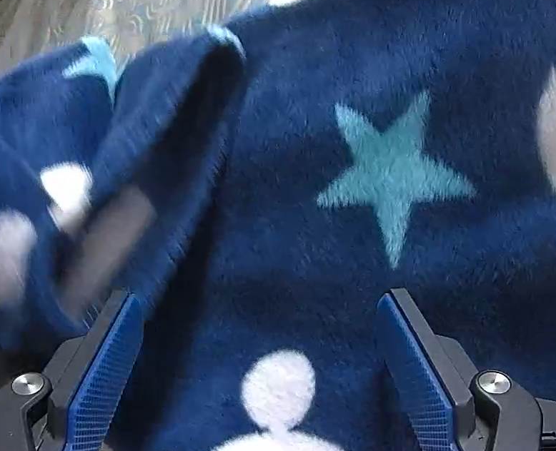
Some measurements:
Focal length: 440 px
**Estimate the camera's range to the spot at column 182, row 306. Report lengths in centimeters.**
around 16.9 cm

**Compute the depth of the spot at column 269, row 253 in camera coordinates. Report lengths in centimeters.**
around 15.6 cm

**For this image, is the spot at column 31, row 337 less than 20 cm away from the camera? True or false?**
true

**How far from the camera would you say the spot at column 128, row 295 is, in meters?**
around 0.112 m

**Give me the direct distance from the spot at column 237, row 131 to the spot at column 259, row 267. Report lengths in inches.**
around 2.3 in

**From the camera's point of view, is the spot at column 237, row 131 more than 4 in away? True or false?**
true

